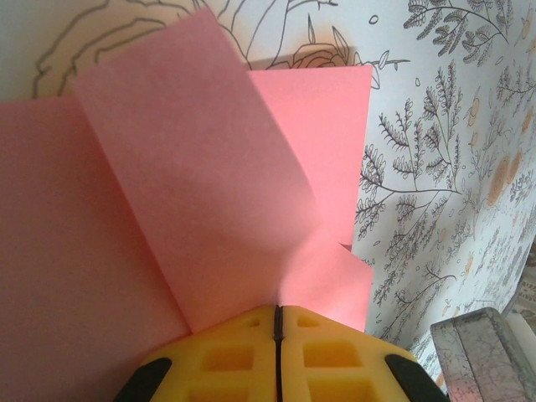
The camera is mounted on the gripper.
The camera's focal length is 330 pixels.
What would you say the width of the paper at [207, 169] is? Report lengths in millimeters.
Answer:
That'd be about 36 millimeters.
